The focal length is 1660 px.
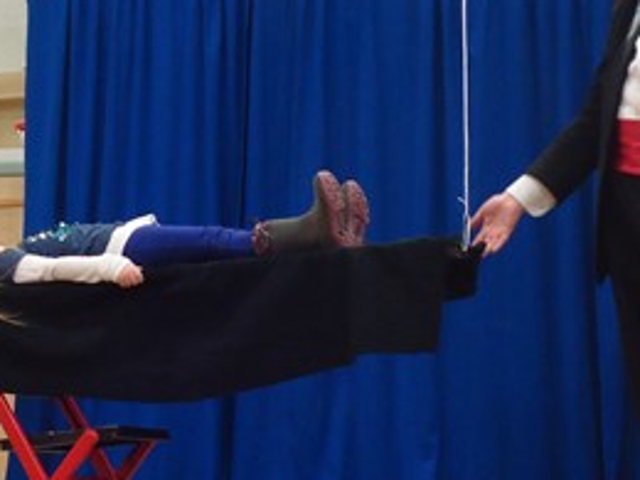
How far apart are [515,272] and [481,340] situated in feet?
0.82

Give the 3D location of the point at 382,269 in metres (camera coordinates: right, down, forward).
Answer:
(0.13, 0.06, 3.54)

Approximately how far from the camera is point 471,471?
5.30 metres

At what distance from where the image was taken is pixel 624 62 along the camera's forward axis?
11.9 ft

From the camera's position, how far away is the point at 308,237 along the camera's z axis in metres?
3.86

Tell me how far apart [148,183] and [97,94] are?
0.43 meters

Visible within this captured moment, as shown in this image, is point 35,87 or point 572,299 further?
point 35,87

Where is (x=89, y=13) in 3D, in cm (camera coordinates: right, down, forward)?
(-85, -84, 613)

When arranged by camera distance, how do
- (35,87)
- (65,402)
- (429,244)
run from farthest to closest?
(35,87) → (65,402) → (429,244)

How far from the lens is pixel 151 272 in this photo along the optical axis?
3.80 metres

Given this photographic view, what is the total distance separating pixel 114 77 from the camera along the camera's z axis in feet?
19.9

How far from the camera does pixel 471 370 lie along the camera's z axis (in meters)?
5.36

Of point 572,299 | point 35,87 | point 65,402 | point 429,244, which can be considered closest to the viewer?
point 429,244

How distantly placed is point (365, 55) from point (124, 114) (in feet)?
3.22

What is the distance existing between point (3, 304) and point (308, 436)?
6.04ft

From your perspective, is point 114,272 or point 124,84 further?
point 124,84

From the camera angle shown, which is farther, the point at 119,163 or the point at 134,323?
the point at 119,163

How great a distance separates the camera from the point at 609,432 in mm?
5146

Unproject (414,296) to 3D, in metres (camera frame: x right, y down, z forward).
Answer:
(0.20, 0.12, 3.52)

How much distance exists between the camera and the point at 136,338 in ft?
12.5

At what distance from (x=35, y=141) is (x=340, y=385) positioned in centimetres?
154

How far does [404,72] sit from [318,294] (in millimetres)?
2126

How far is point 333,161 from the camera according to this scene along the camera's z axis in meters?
5.64
